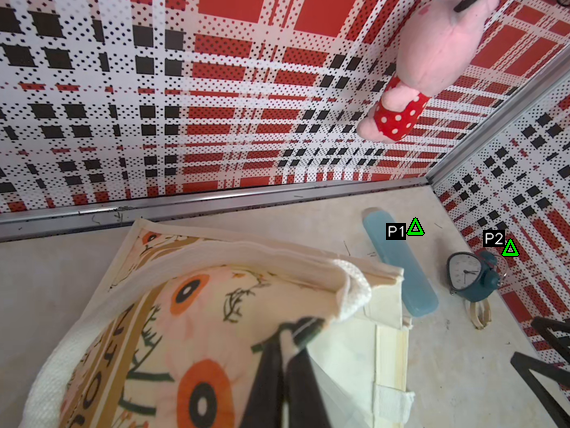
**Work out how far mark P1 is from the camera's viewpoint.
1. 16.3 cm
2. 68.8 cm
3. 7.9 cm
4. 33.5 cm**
2

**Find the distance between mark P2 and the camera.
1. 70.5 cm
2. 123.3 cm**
1

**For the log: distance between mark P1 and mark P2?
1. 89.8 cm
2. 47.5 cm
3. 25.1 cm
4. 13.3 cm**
3

